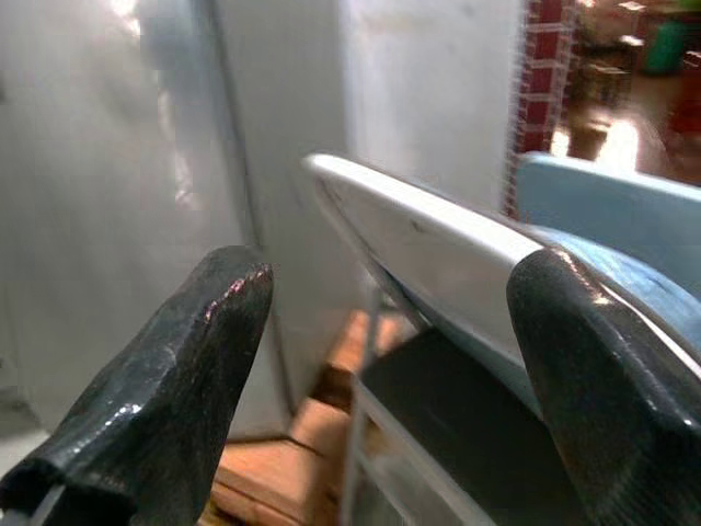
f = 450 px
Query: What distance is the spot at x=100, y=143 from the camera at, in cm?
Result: 50.3
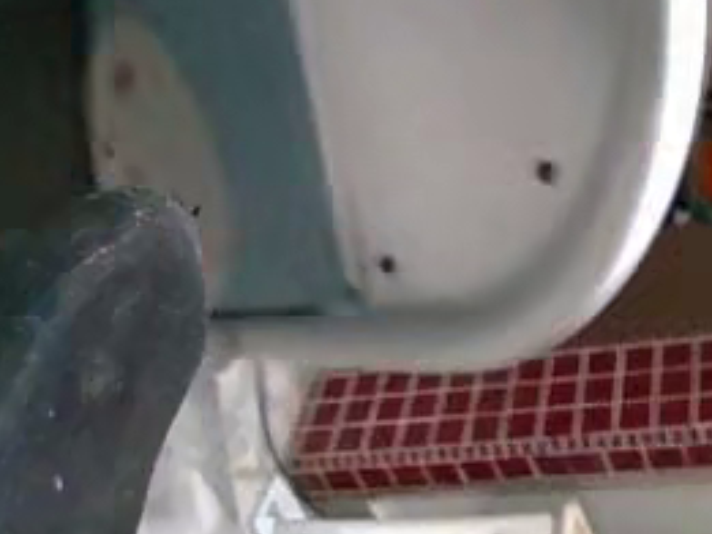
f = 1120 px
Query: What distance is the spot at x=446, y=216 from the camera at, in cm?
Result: 39.9
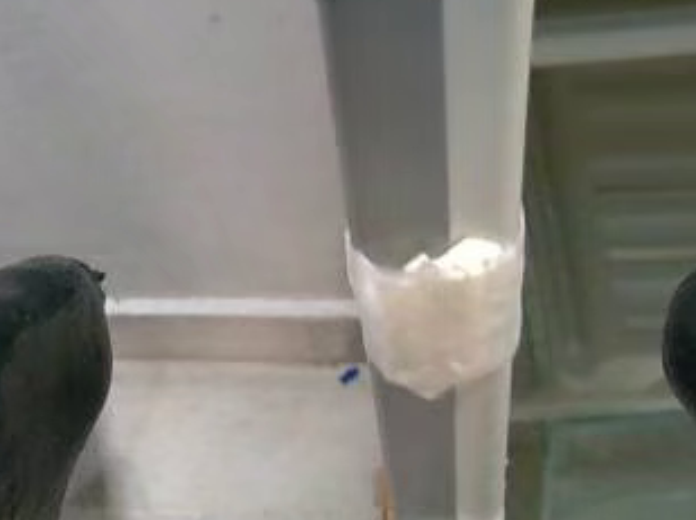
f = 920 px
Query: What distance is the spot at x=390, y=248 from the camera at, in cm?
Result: 14.7
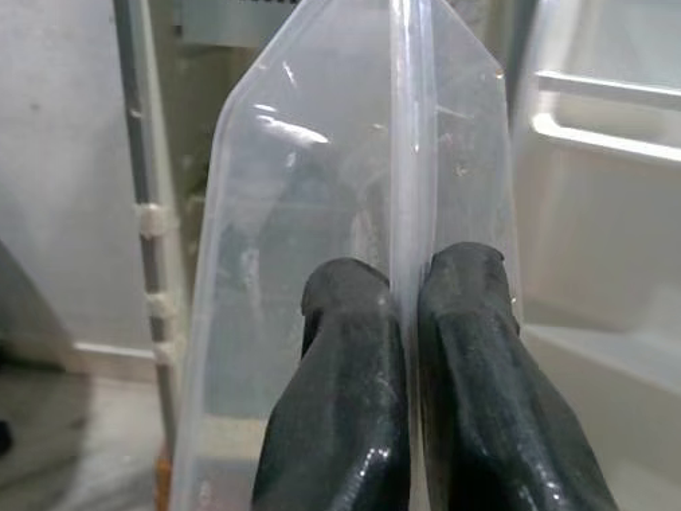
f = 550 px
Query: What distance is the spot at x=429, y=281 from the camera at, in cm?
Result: 8.8
